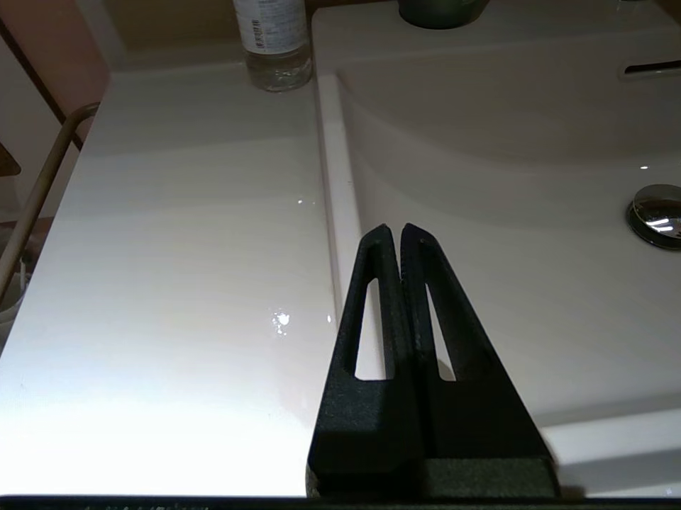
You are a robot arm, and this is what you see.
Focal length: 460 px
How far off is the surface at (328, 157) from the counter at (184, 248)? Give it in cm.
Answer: My estimate is 13.0 cm.
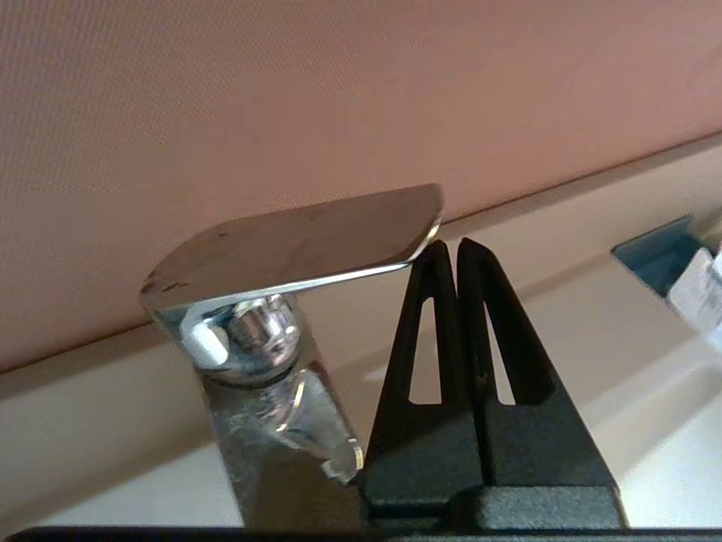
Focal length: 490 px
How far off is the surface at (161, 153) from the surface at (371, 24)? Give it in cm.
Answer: My estimate is 9.5 cm.
